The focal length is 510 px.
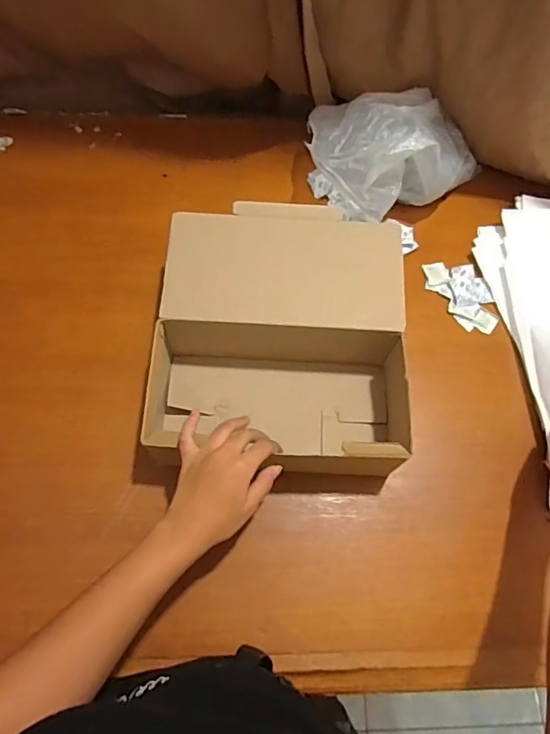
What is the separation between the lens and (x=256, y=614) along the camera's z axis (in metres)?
0.531

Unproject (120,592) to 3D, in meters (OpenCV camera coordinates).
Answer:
(-0.121, 0.175, 0.397)

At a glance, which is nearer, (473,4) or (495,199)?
(473,4)

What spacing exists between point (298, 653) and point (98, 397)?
0.374 meters

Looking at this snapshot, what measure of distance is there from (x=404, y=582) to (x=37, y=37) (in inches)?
34.00

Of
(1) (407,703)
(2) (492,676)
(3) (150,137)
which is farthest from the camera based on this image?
(1) (407,703)

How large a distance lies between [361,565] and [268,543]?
0.337 feet

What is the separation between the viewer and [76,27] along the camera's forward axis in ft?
2.318

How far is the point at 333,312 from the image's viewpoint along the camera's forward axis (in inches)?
22.86

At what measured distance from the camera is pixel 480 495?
597 mm

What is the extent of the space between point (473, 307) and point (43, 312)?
567mm

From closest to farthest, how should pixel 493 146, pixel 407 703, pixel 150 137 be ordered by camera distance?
pixel 493 146 → pixel 150 137 → pixel 407 703

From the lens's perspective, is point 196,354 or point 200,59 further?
point 200,59

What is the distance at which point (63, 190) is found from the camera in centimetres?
73.8

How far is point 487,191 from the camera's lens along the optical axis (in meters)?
0.757

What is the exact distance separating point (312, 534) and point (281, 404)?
155 mm

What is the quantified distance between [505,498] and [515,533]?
39 mm

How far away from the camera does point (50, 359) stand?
0.648 meters

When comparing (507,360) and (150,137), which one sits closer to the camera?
(507,360)

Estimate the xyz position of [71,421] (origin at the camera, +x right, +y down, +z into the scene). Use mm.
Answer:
(-252, 68, 631)

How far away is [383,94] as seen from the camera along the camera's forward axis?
2.340ft

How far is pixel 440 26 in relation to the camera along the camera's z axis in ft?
1.961

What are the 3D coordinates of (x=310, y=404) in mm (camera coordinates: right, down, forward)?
(43, 45, 619)
